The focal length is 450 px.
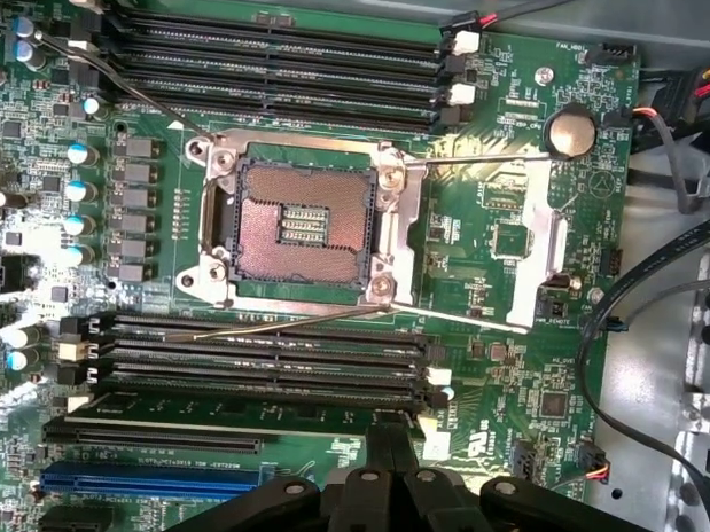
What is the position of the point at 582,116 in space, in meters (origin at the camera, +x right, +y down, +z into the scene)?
(0.098, -0.065, 0.195)

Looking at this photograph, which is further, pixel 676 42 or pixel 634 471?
pixel 634 471

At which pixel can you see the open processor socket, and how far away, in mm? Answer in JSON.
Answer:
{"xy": [298, 221], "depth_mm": 194}

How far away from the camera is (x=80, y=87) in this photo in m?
0.19

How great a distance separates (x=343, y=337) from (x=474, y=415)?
0.07 metres

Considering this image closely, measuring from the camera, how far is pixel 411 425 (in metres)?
0.18

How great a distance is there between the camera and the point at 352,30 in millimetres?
190

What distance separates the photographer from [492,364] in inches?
8.07

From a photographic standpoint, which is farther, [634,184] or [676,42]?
[634,184]

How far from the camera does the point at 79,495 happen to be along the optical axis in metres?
0.20

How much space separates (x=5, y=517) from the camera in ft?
0.64

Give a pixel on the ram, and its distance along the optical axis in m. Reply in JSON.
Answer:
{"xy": [250, 408], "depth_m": 0.185}

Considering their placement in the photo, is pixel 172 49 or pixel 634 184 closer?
pixel 172 49

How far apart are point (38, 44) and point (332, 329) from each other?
0.17 m

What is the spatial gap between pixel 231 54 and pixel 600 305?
6.88 inches

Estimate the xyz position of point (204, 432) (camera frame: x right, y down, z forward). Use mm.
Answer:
(-64, 71, 190)

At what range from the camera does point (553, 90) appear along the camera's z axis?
19.9cm

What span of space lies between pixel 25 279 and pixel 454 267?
0.18 m

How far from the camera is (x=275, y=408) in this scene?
0.613ft
